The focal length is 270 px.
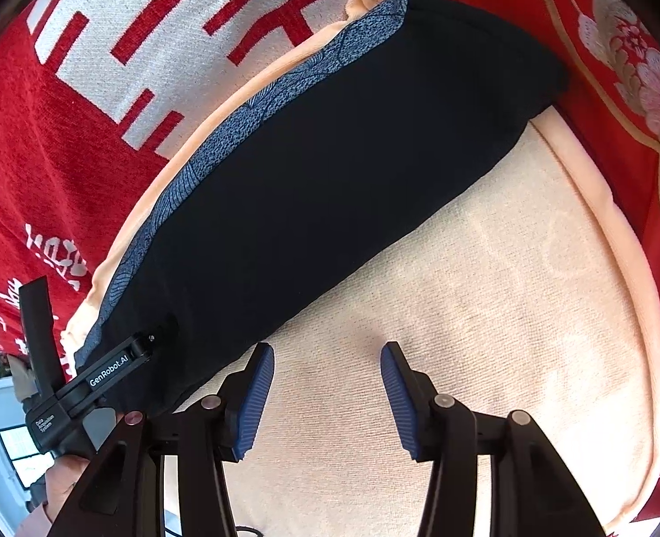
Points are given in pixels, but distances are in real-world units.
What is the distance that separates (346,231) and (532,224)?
0.298 ft

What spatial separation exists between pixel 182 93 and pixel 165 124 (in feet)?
0.110

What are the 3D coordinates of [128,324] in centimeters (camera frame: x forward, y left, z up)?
(22.8, 21.4, -5.7)

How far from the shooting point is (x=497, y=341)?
101 millimetres

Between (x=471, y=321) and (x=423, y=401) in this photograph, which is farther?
(x=471, y=321)

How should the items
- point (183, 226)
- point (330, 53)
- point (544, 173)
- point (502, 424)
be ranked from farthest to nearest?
1. point (183, 226)
2. point (330, 53)
3. point (544, 173)
4. point (502, 424)

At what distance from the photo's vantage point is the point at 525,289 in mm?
98

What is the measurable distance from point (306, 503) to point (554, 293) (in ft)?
0.586

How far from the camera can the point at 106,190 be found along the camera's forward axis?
19.9 cm

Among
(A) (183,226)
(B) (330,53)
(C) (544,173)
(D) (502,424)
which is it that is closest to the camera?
(D) (502,424)

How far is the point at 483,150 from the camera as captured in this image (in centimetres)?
10.6

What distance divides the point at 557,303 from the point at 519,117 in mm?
92

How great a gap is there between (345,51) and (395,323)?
0.577ft

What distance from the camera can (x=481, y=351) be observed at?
10.4 cm

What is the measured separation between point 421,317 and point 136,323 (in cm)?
26.0

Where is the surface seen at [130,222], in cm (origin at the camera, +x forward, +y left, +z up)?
(24.2, 22.2, 5.4)

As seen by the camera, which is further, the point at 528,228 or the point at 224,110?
the point at 224,110

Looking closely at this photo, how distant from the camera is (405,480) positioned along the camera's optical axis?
0.335 feet

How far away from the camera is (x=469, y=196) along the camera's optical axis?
0.115m

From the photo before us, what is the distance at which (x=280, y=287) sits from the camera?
144 millimetres

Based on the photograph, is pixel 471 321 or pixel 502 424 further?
pixel 471 321

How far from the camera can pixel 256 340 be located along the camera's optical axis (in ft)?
0.493

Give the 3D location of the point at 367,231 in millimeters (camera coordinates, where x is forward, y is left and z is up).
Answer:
(126, -17, 17)
